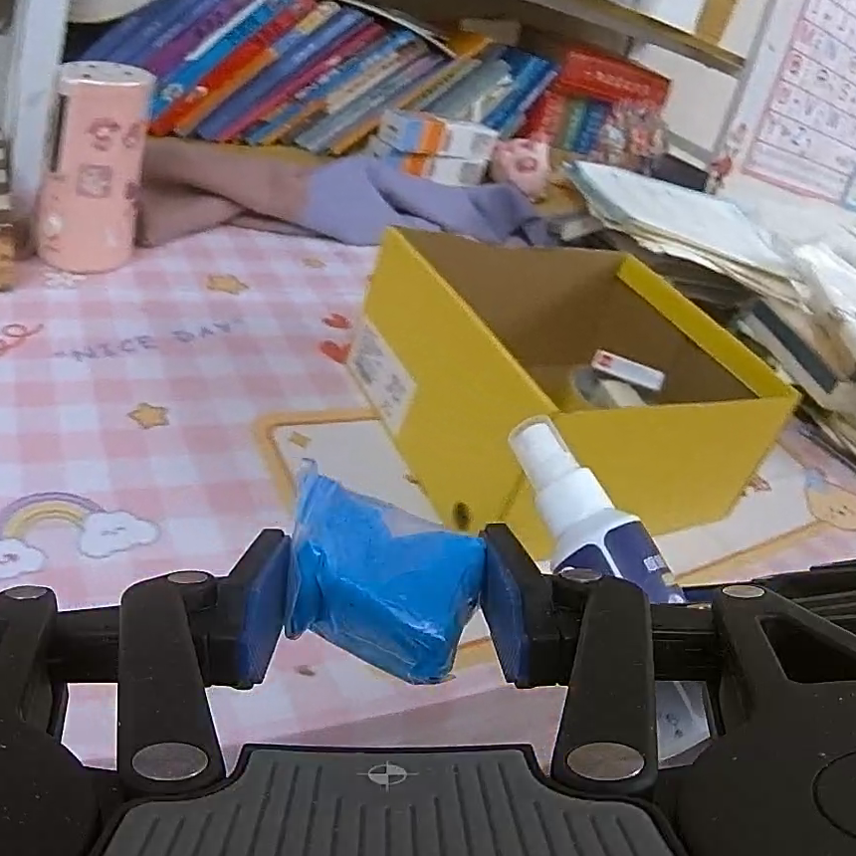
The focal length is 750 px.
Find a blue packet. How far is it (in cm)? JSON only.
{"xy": [390, 587], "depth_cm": 13.4}
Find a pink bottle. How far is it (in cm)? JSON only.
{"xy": [103, 102], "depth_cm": 51.5}
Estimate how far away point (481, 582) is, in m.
0.14
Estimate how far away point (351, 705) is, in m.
0.33
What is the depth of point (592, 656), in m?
0.08
